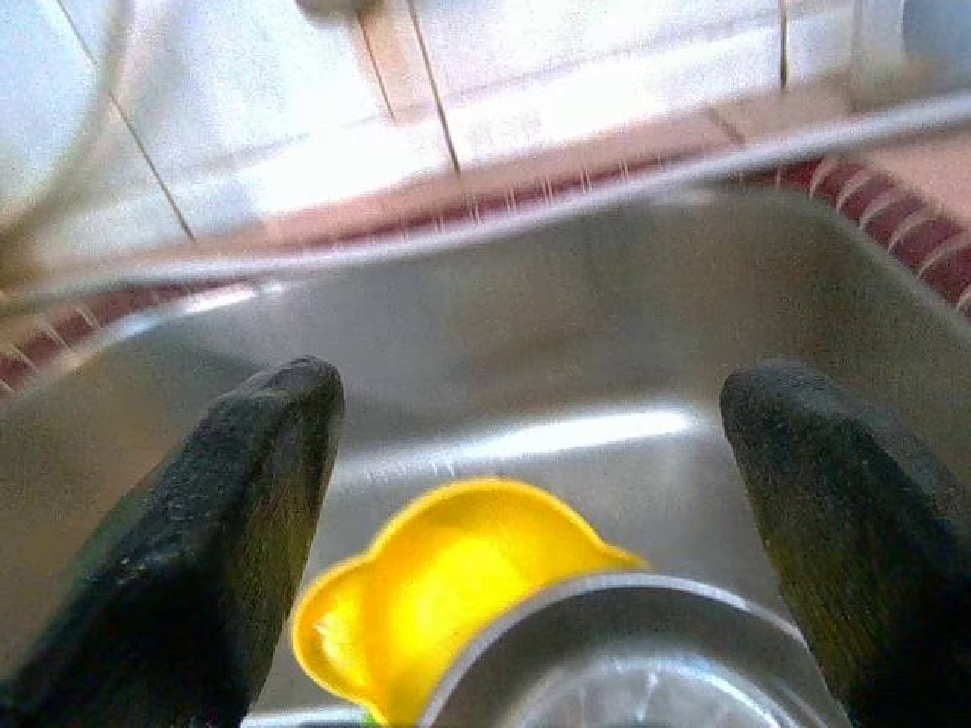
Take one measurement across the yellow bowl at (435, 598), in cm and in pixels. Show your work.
Physical size ~ 11.6 cm
Edges: (313, 682), (570, 507)
Size in pixels = sqrt((570 - 313)**2 + (682 - 507)**2) = 311 px
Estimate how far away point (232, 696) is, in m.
0.066
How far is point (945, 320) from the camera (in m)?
0.173
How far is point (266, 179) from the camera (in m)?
0.382
